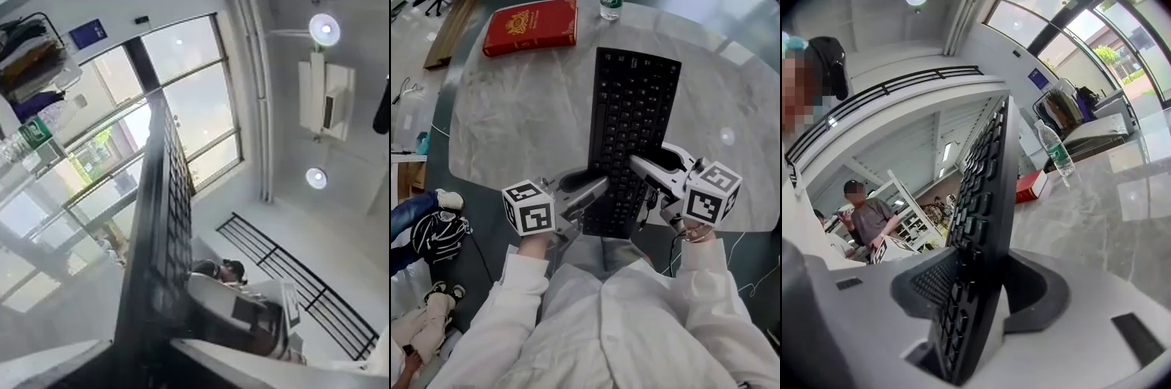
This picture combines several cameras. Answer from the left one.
[request] depth from camera for the point at <311, 246>
Round it.
[reply] about 17 ft
[request] How far into the scene is the point at <269, 77>, counting from the camera? Round it.
[reply] about 14 ft
[request] What's the 3D distance the point at <115, 104> to the point at <0, 348>? Round it.
[reply] about 13 ft
[request] What's the camera depth reading for the point at <25, 97>? Round it.
[reply] about 6 ft
[request] The point at <199, 193> is how far from the camera? Round it.
[reply] about 17 ft
